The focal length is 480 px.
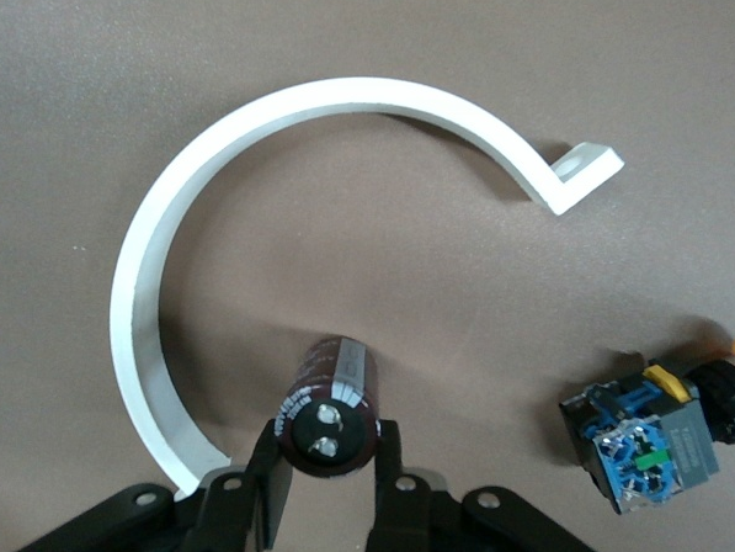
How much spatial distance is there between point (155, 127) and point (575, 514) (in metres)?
0.221

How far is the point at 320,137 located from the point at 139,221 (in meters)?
0.063

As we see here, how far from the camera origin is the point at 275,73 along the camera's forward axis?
15.6cm

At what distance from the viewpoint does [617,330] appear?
183 millimetres

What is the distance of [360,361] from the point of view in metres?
0.160

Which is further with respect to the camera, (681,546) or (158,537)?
(681,546)

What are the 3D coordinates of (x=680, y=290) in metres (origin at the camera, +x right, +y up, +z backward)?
(0.119, -0.005, -0.181)

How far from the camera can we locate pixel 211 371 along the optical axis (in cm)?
17.3

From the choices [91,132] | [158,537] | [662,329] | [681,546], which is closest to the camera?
[158,537]

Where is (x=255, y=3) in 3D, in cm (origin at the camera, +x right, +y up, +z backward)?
(-3.6, 8.6, -15.1)

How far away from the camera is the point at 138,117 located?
0.155 metres

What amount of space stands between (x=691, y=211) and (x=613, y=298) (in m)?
0.042

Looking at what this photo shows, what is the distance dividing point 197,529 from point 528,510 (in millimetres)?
71

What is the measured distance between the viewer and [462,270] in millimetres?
173

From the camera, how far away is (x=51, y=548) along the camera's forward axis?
91 mm

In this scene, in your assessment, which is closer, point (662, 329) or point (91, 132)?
point (91, 132)

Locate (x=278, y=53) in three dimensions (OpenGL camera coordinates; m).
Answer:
(-0.029, 0.072, -0.155)

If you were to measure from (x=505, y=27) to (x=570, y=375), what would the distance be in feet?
0.419

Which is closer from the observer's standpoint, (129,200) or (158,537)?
(158,537)

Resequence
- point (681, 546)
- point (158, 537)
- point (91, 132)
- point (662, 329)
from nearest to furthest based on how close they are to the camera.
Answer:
point (158, 537), point (91, 132), point (662, 329), point (681, 546)

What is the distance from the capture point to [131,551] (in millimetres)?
99

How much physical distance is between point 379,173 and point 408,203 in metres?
0.014

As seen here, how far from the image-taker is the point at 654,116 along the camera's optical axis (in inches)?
6.60
